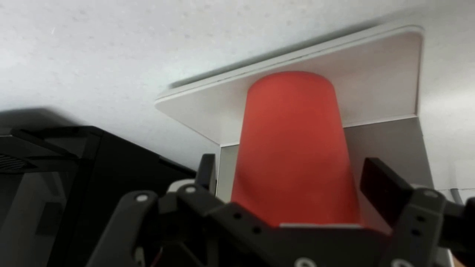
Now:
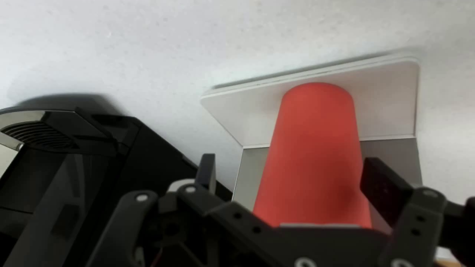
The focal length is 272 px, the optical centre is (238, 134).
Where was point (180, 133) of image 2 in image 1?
[149, 135]
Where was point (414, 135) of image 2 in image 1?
[416, 114]
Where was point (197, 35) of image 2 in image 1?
[130, 27]
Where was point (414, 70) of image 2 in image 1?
[416, 43]
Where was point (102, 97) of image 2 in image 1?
[47, 110]
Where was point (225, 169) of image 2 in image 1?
hidden
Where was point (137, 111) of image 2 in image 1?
[92, 119]
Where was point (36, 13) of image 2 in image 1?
out of view
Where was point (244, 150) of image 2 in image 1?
[221, 148]
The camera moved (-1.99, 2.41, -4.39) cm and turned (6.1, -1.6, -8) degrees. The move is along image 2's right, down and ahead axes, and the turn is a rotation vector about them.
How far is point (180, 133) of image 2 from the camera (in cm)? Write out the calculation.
Match in image 1: (149, 135)
Lens distortion: small
Corrected for the turn = (149, 135) rotated by (-6.1, 1.6, 8) degrees = (156, 152)
Shift in x = 156 - 180 = -24 px
Pixels from centre = 156 - 238 = -82 px
Depth = (focal length * move right - pixels from centre * move ahead) / shift = (272 * (-1.99) - (-82) * (-4.39)) / (-24) = (-541.28 - 359.98) / (-24) = -901.26 / (-24) = 37.6 cm
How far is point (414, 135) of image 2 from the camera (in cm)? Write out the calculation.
Match in image 1: (416, 114)
Lens distortion: small
Corrected for the turn = (416, 114) rotated by (-6.1, 1.6, 8) degrees = (427, 169)
Shift in y = 169 - 135 = 34 px
Pixels from centre = 169 - 134 = 35 px
Depth = (focal length * move down - pixels from centre * move ahead) / shift = (272 * 2.41 - 35 * (-4.39)) / 34 = (655.52 - (-153.65)) / 34 = 809.17 / 34 = 23.8 cm
